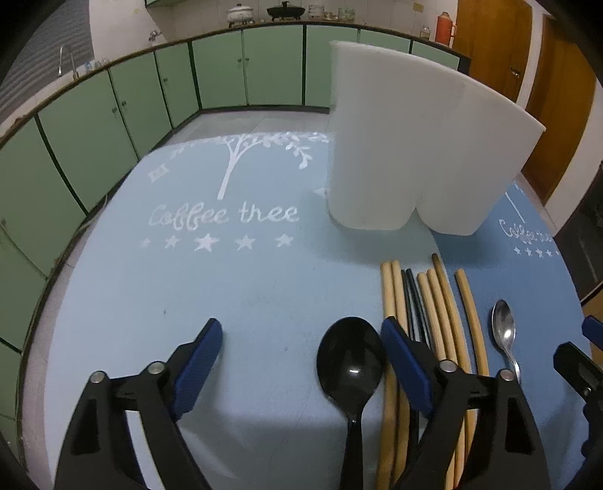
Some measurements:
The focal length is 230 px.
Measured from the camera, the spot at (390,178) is 0.123m away.
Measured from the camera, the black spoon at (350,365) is 0.096m away.
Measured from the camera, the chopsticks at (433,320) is 0.121m away.
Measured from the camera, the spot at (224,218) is 0.170m away.
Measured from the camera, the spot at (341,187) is 0.143m away.
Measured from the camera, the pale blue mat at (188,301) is 0.130m away.
